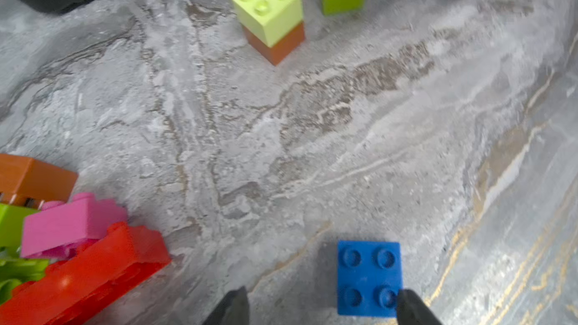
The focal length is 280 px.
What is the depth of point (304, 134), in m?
0.18
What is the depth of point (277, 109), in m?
0.19
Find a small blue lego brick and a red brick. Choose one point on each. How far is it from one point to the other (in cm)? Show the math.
Small blue lego brick: pixel (369, 278), depth ≈ 13.3 cm
Red brick: pixel (77, 284), depth ≈ 12.9 cm
Difference across the image ≈ 13.5 cm
Depth difference = 13.3 - 12.9 = 0.4 cm
Straight-line distance = sqrt(difference across the image^2 + depth difference^2) = sqrt(13.5^2 + 0.4^2) = 13.5 cm
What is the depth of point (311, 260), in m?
0.16
